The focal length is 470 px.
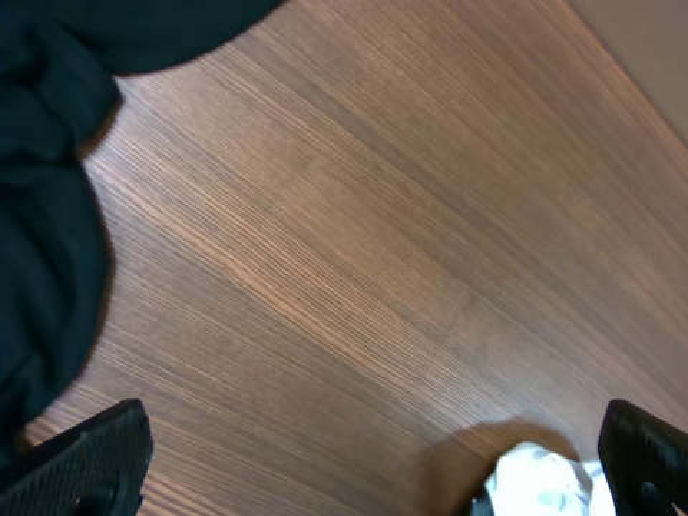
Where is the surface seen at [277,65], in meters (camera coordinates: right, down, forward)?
(-0.045, -0.132, 0.322)

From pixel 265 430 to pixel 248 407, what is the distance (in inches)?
0.77

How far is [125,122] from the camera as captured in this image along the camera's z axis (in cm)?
29.0

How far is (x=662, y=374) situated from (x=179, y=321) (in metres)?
0.451

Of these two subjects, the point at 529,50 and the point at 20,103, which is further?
the point at 529,50

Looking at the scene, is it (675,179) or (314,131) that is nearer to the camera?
(314,131)

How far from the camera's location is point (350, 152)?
13.27 inches

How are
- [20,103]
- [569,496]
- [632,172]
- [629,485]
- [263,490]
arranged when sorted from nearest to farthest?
[629,485], [20,103], [263,490], [569,496], [632,172]

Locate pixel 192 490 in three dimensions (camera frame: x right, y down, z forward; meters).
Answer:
(-0.093, 0.144, 0.293)

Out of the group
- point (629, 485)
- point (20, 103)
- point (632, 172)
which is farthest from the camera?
point (632, 172)

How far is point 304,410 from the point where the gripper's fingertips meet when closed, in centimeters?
23.7

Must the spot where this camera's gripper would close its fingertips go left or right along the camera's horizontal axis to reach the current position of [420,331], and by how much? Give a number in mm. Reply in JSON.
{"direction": "right", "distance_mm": 52}

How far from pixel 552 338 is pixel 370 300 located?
0.176m

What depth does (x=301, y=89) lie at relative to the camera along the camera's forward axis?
0.327 metres

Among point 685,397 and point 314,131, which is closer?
point 314,131

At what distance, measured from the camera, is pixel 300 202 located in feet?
1.061

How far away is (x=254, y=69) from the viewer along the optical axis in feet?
1.039

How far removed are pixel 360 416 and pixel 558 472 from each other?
19.1 centimetres

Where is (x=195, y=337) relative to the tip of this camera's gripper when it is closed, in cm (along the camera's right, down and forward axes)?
(-9.8, 1.6, 20.3)

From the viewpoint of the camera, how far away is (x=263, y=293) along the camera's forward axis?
0.313 m

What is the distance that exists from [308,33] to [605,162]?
11.67 inches

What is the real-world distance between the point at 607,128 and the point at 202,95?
14.29 inches

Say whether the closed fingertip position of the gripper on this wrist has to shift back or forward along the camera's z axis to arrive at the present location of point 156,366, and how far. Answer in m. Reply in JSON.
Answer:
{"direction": "forward", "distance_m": 0.195}

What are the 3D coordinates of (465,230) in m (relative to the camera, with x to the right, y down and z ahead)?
(0.097, -0.022, 0.367)

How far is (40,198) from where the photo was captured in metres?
0.264

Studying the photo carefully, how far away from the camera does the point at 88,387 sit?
0.912ft

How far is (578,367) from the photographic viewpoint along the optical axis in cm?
40.2
